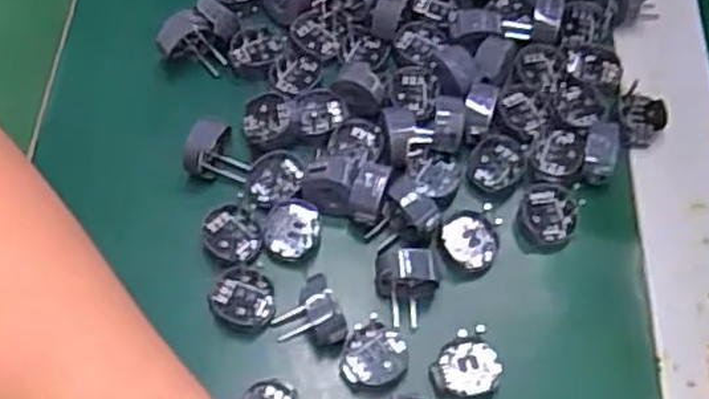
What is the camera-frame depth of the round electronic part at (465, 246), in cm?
38.0
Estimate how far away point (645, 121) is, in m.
0.41
